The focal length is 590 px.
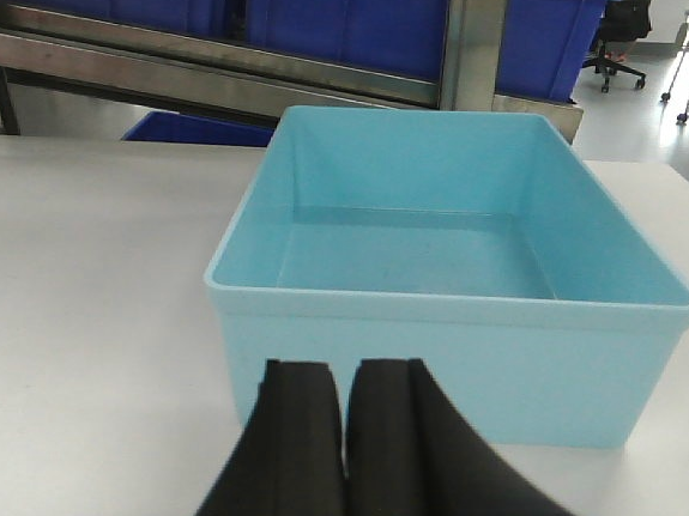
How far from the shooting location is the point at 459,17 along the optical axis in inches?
25.65

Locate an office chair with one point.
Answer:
(622,22)

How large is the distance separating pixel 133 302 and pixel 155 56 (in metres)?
0.395

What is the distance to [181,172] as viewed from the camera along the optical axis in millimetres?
683

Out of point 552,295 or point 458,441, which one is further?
point 552,295

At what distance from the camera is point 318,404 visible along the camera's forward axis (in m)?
0.094

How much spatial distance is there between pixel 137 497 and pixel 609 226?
32.2 centimetres

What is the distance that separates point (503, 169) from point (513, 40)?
0.777 feet

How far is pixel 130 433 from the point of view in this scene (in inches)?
14.24

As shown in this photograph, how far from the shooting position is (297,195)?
602 mm

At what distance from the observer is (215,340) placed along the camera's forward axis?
0.434m

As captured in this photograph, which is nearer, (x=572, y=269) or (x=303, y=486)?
(x=303, y=486)

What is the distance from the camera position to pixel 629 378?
31.6 cm

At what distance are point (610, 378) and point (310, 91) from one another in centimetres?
50.9

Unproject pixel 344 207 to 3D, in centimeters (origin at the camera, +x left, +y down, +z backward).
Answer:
(0.0, -5.2, -60.7)

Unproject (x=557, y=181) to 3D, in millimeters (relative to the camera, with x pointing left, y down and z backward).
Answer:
(-173, -62, -480)

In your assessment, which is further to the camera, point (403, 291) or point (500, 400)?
point (403, 291)

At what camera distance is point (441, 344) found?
0.311 meters
